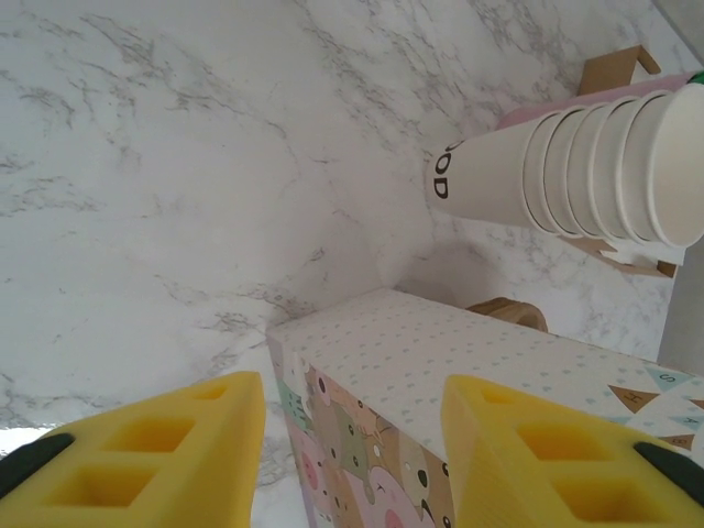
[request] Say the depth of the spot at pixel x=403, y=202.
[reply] 37.1 centimetres
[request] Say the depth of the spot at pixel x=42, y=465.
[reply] 5.8 centimetres
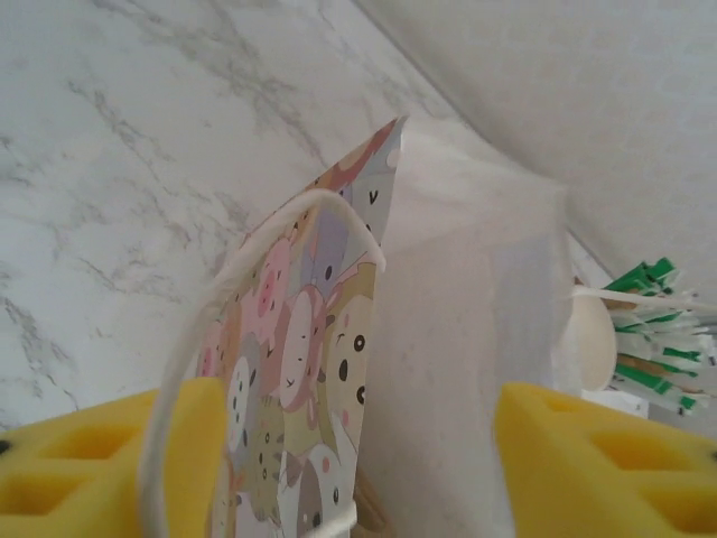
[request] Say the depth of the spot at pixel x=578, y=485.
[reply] 6.0 centimetres
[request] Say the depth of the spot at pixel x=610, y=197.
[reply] 68.6 centimetres
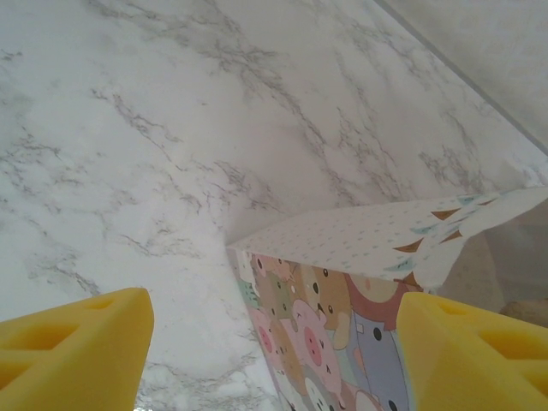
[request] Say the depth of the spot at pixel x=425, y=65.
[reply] 51.9 centimetres
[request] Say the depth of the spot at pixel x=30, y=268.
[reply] 29.7 centimetres
